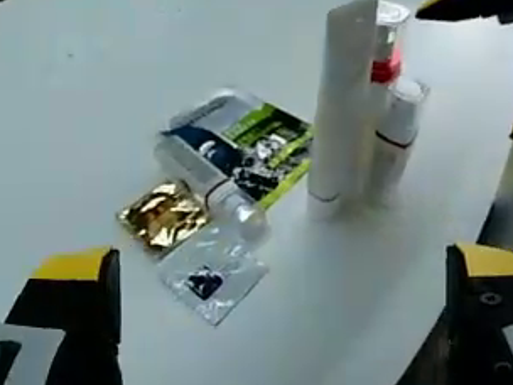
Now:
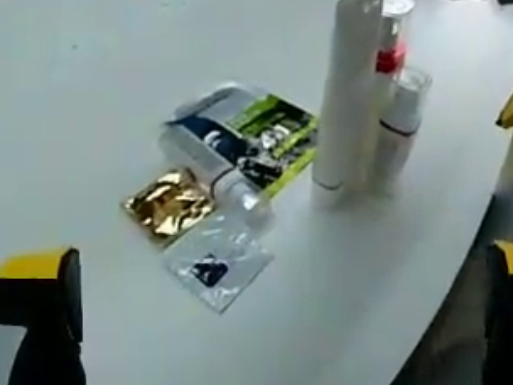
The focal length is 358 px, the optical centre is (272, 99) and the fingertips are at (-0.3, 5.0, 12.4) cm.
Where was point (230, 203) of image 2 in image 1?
[224, 215]
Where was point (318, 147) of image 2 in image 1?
[313, 159]
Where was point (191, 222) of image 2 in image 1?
[186, 233]
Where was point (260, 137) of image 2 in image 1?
[256, 147]
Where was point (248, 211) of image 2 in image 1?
[243, 224]
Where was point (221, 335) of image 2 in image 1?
[217, 346]
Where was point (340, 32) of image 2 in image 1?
[331, 43]
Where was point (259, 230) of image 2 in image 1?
[254, 242]
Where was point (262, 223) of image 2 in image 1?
[257, 235]
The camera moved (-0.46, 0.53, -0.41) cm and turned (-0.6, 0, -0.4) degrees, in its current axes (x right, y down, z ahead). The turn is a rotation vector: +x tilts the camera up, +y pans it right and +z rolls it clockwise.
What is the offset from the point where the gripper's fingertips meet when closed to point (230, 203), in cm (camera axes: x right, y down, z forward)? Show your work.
Match in image 1: (224, 215)
Lens distortion: small
With the camera's turn undone = (224, 215) rotated by (0.6, 0, 0.4) degrees = (223, 211)
Disparity in y = 211 - 203 = 8 px, too small to triangulate
Depth by eye ~ 28.1 cm
Right of the camera ~ -3.4 cm
Down from the camera ~ 8.4 cm
From the fingertips = (right, down, depth) - fingertips = (-3.4, 8.4, 28.1) - (-0.3, 5.0, 12.4) = (-3.1, 3.4, 15.7) cm
If I closed now, would that point be between the fingertips? no
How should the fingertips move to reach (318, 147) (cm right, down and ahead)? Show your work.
Match in image 1: (313, 159)
Lens distortion: small
With the camera's turn undone = (313, 159) rotated by (0.6, 0, 0.4) degrees = (313, 155)
Disparity in y = 155 - 147 = 8 px, too small to triangulate
Depth by eye ~ 25.6 cm
Right of the camera = (x - centre x) * depth / focal length = (318 - 272) * 25.6 / 358 = 3.3 cm
Down from the camera = (y - centre y) * depth / focal length = (147 - 99) * 25.6 / 358 = 3.4 cm
From the fingertips = (right, down, depth) - fingertips = (3.3, 3.4, 25.6) - (-0.3, 5.0, 12.4) = (3.6, -1.6, 13.2) cm
If I closed now, would that point be between the fingertips? no
